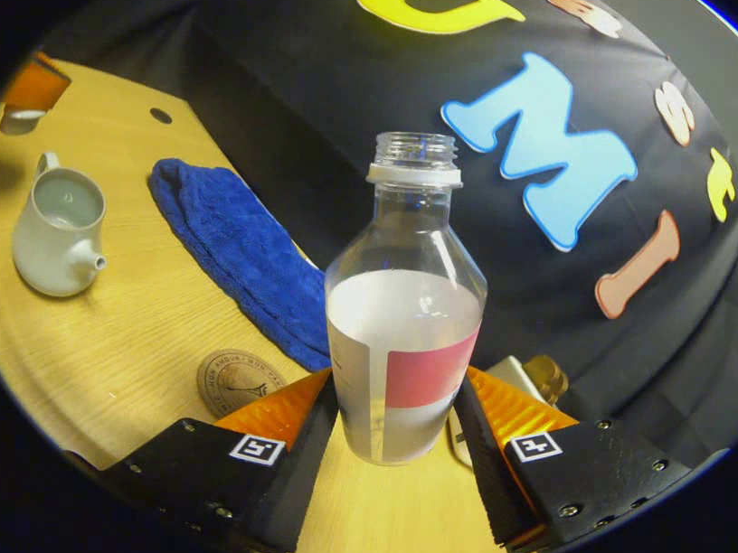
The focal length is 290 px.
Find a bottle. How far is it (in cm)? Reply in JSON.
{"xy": [405, 312], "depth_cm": 7.6}
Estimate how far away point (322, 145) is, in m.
0.481
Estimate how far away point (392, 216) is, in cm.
8.3
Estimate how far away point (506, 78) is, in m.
0.439
